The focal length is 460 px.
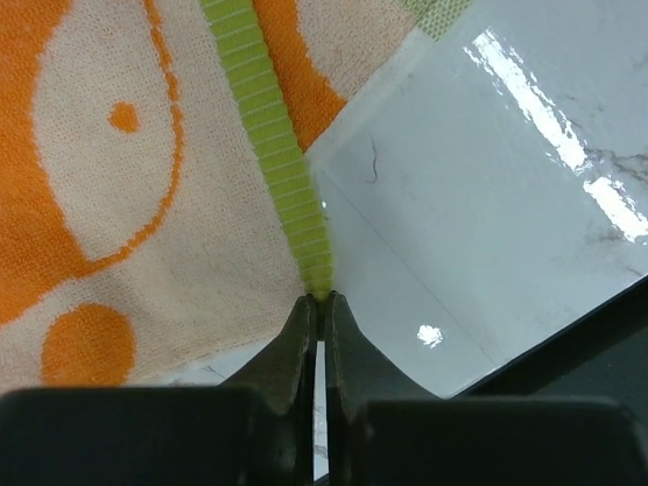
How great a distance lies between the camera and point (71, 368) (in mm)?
165

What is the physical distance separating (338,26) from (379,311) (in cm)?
8.8

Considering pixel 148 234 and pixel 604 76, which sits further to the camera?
pixel 148 234

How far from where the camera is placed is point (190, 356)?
165 millimetres

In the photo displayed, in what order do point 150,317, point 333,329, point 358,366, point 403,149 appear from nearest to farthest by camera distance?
point 358,366 → point 333,329 → point 403,149 → point 150,317

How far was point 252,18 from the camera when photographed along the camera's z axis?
0.13m

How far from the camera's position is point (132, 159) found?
142mm

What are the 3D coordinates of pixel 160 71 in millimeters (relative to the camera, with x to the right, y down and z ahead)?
(-48, -50, 133)

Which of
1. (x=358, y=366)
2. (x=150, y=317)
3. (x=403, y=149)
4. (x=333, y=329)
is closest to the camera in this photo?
(x=358, y=366)

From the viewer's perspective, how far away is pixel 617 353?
140 mm

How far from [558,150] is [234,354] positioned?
12.4 centimetres

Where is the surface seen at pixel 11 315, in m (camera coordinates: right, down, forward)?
(-0.110, 0.025, 0.159)

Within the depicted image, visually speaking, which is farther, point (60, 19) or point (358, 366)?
point (60, 19)

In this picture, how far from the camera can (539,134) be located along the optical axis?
128 millimetres

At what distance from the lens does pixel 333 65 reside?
0.13 metres

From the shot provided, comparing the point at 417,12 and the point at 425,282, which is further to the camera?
the point at 425,282

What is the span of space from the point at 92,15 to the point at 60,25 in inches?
0.40

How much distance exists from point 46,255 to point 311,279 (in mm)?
89

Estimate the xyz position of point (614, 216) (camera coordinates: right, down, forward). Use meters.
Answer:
(0.084, -0.008, 0.131)

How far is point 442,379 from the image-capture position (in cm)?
15.5

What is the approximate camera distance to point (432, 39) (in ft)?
0.41

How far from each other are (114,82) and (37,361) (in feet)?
0.34

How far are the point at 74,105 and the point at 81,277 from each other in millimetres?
56
